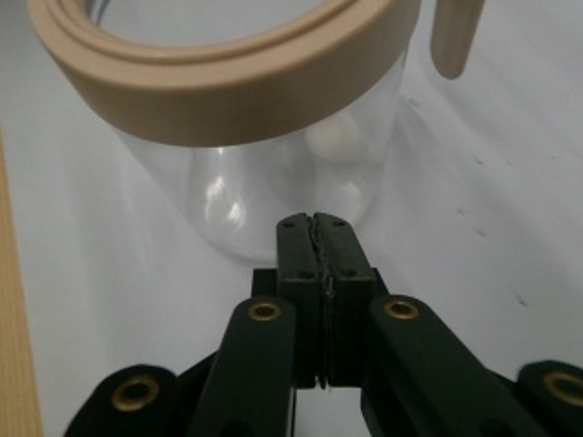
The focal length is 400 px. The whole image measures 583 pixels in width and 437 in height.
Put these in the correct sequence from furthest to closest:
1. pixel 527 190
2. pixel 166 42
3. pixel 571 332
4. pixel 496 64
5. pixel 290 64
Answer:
pixel 166 42
pixel 496 64
pixel 527 190
pixel 571 332
pixel 290 64

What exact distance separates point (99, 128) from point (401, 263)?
5.77 inches

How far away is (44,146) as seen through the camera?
180 millimetres

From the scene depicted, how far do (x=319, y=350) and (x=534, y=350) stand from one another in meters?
0.09

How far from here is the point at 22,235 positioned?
161mm

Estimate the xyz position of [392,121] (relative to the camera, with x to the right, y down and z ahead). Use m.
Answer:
(0.042, -0.040, 0.165)

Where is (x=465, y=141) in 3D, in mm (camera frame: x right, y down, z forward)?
(68, -30, 158)

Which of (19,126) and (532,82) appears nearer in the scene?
(532,82)

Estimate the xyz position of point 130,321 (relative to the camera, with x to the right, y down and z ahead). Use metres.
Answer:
(-0.059, 0.037, 0.141)

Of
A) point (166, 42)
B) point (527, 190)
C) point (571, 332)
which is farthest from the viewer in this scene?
point (166, 42)

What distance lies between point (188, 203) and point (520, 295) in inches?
4.83

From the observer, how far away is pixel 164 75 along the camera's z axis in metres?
0.07

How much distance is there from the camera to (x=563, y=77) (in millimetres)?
165

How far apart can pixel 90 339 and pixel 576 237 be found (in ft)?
0.57

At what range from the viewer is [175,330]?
0.454 feet

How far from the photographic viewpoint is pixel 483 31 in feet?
0.59

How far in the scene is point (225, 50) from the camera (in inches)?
2.57

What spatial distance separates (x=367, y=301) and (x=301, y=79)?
0.137ft

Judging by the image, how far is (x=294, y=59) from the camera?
0.07m

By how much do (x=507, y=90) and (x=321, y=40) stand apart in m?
0.13

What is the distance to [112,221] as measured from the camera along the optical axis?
6.28 inches

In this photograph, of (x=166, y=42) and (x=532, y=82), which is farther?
(x=166, y=42)
